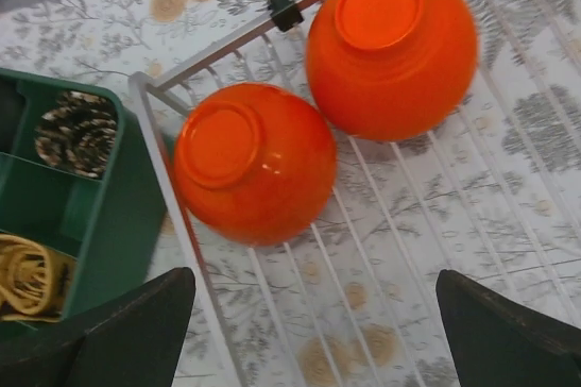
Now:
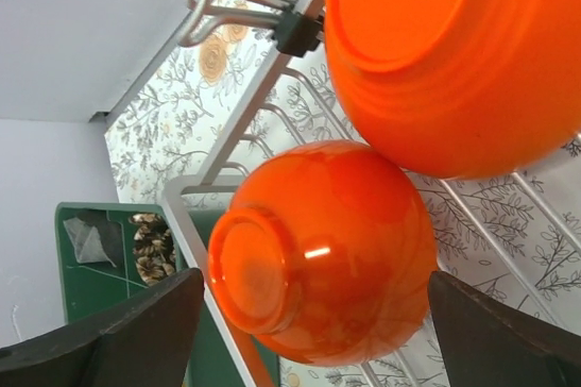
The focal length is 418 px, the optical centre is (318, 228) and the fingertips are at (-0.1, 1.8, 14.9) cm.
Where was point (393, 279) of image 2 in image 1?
[305, 192]
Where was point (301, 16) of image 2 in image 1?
[294, 4]
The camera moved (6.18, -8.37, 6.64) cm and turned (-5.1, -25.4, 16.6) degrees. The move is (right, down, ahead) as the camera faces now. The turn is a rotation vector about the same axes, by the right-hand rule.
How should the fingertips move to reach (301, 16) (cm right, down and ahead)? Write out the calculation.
Match in image 1: (294, 4)
Lens distortion: small
With the camera's turn undone = (294, 4) rotated by (5.1, 25.4, -16.6) degrees = (410, -67)
Disparity in x = 410 - 301 = 109 px
Pixels from centre = 410 - 318 = 92 px
Depth = (focal length * move right - pixels from centre * move ahead) / disparity = (418 * 6.18 - 92 * 6.64) / 109 = (2583.24 - 610.88) / 109 = 1972.36 / 109 = 18.1 cm
Right of the camera = (x - centre x) * depth / focal length = (301 - 318) * 18.1 / 418 = -0.7 cm
Down from the camera = (y - centre y) * depth / focal length = (16 - 228) * 18.1 / 418 = -9.2 cm
Offset = (right, down, depth) - fingertips = (-0.7, -9.2, 18.1) - (-0.1, 1.8, 14.9) = (-0.6, -11.0, 3.2) cm
Is that point where the fingertips would close? no
